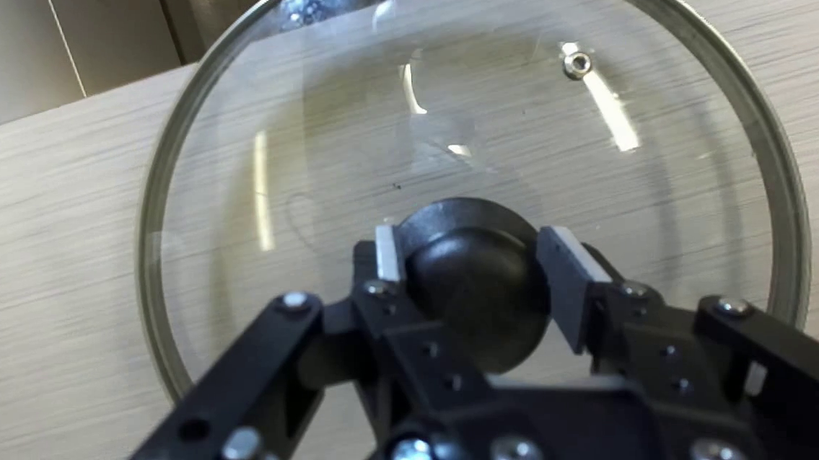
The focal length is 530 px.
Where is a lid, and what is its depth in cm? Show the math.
Pixel: (484, 69)
Edge pixels: (146, 185), (772, 112)
Size in pixels = sqrt((772 - 146)^2 + (185 - 112)^2) = 630 px
Actual size ≈ 23.7 cm
Distance = focal length * actual size / size in pixels = 530 * 23.7 / 630 = 19.9 cm
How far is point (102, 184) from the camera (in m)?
0.240
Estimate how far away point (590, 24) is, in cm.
21.8
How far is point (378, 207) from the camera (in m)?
0.228
